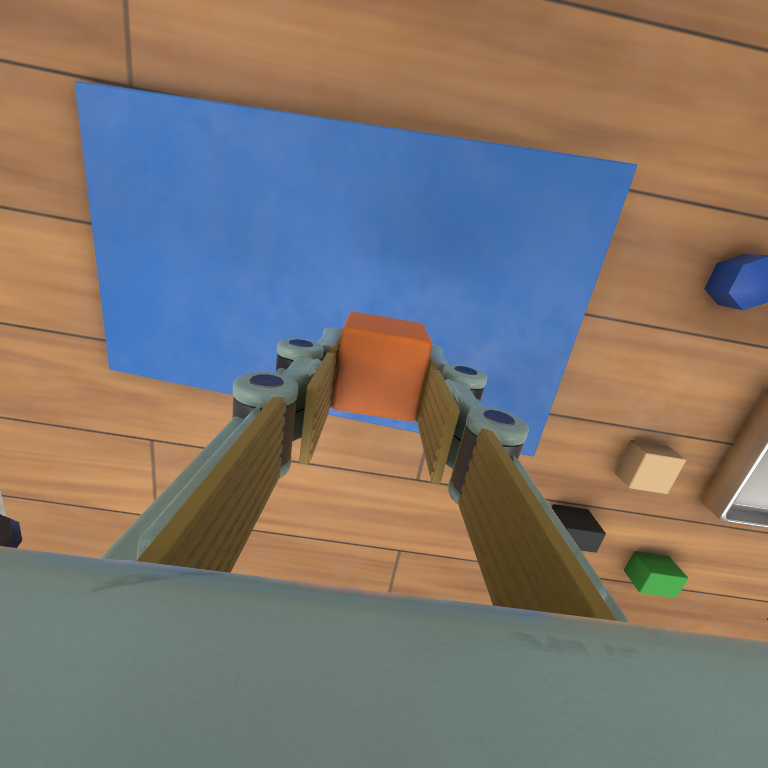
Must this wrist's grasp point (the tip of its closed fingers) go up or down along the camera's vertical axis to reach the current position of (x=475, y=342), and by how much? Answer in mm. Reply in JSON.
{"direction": "up", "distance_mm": 34}

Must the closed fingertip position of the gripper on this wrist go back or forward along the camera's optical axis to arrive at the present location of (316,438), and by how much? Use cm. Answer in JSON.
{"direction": "back", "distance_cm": 4.9}

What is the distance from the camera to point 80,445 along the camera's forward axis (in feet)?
1.520

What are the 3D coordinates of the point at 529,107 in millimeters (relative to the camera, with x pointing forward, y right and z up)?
(333, 129, 246)

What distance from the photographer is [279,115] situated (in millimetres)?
301

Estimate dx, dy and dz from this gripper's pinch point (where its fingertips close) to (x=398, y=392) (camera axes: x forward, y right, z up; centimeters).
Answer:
(-1.6, 1.0, -0.8)

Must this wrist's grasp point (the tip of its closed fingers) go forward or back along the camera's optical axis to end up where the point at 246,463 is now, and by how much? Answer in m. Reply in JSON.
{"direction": "back", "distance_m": 0.111}

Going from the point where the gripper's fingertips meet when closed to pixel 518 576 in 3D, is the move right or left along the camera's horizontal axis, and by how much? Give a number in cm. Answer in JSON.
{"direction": "right", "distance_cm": 3.3}

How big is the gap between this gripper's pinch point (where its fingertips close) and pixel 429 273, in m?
0.163

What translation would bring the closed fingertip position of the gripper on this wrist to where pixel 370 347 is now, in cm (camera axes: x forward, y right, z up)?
(-2.5, -0.4, 1.3)

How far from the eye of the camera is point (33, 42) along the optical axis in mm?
318

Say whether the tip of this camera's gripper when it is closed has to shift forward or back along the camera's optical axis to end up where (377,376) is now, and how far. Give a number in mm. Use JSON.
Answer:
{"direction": "back", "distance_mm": 19}

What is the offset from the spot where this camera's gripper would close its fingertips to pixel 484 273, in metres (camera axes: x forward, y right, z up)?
(0.122, 0.089, 0.091)

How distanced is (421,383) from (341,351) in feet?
0.136

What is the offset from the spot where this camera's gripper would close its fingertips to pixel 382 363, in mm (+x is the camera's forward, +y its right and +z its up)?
(-22, 2, 6)

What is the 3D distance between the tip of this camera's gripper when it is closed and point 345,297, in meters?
0.167

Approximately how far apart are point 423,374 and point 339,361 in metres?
0.041

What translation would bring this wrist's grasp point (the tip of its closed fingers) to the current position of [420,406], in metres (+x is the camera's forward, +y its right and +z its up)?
(-0.011, 0.021, -0.016)

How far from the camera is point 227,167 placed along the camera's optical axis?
12.60 inches

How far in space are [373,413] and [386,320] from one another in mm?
52
